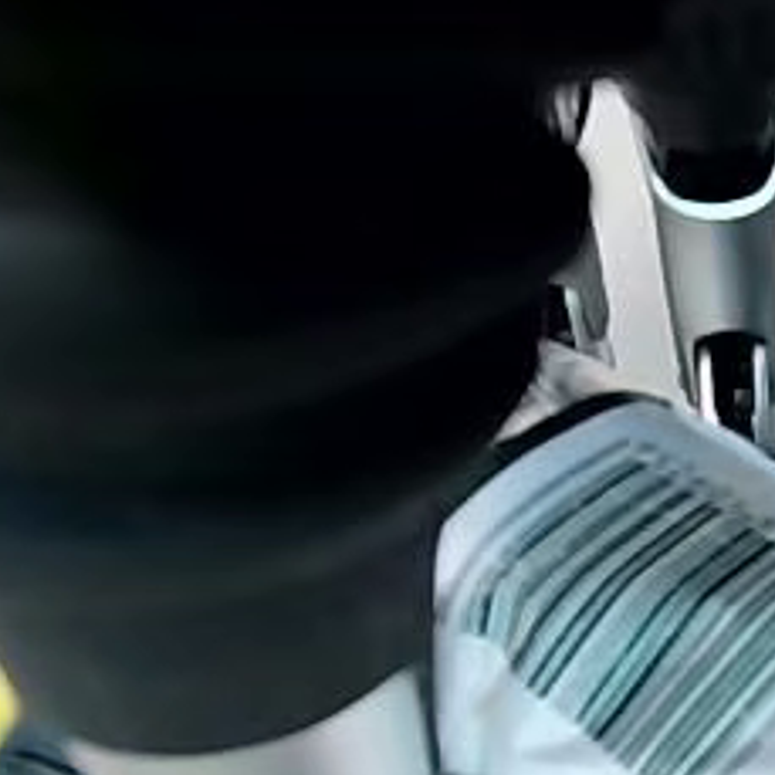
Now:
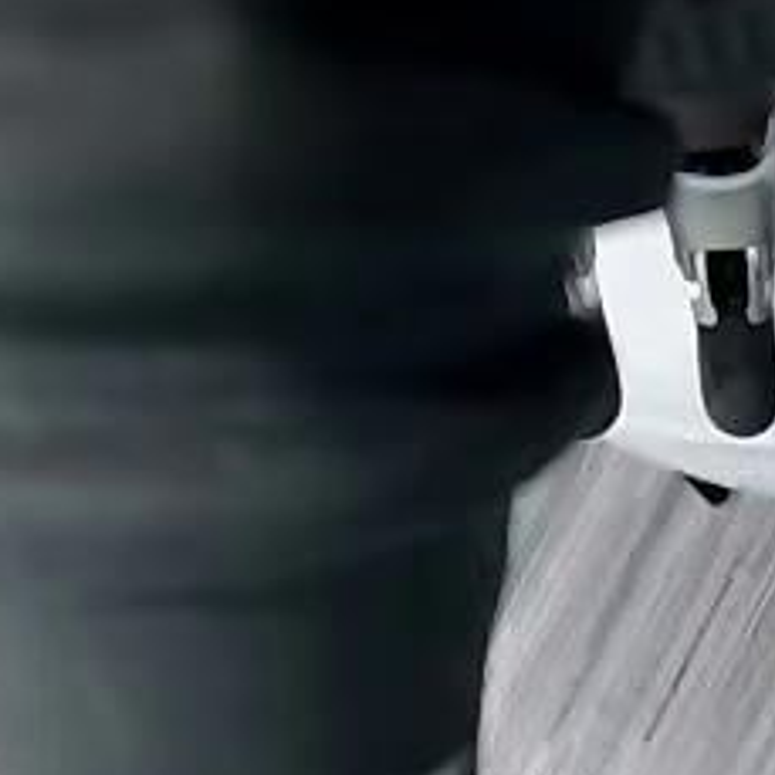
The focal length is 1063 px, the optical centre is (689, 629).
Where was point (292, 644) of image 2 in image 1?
on the gripper
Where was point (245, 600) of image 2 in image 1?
on the gripper
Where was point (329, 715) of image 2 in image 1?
on the gripper
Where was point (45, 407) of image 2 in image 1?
on the gripper
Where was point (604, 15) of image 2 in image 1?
on the gripper
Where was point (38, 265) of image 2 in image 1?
on the gripper
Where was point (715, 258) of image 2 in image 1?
on the gripper
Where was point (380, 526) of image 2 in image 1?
on the gripper
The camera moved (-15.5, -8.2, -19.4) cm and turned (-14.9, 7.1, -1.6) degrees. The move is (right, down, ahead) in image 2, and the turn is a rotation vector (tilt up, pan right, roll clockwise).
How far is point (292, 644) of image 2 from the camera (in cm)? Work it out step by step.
In image 1: it moves with the camera, so can't triangulate
Estimated depth ≈ 5.2 cm
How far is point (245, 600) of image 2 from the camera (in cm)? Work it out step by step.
In image 1: it moves with the camera, so can't triangulate
Estimated depth ≈ 5.0 cm
